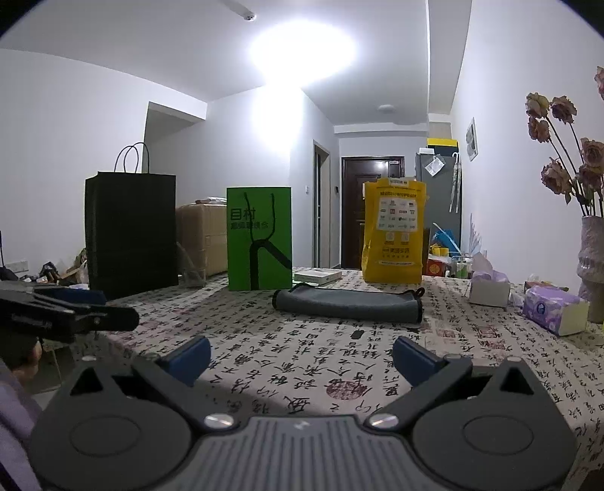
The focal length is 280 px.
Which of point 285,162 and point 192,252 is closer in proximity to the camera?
point 192,252

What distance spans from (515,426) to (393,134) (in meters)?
5.36

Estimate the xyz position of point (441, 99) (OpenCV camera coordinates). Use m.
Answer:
(1.765, -2.212, 2.775)

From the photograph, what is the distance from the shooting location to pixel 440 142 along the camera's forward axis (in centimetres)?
298.7

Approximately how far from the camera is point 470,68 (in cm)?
161.2

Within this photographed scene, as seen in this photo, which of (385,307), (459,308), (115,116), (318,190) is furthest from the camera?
(318,190)

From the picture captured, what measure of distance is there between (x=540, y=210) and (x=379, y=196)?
830 mm

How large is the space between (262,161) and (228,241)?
2.85m

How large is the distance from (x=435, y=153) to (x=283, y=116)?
1.91 meters

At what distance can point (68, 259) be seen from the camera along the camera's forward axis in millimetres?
1980

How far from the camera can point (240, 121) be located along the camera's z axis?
326.2cm

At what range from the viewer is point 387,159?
183.99 inches

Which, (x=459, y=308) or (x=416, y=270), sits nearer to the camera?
(x=459, y=308)

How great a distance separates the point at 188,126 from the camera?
3529 millimetres

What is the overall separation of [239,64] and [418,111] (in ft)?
9.03

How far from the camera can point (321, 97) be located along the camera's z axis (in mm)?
3488

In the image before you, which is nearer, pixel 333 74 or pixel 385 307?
pixel 385 307

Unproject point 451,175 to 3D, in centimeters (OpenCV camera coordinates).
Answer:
(175.5, -114.8, 286.8)

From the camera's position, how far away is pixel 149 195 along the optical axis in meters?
0.66

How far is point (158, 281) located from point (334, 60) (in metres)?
3.04

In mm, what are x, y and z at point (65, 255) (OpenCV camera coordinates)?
(-2250, -160, 1935)

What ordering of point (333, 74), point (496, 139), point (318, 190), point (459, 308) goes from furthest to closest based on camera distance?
point (318, 190)
point (333, 74)
point (496, 139)
point (459, 308)

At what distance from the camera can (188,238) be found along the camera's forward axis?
80.0 cm
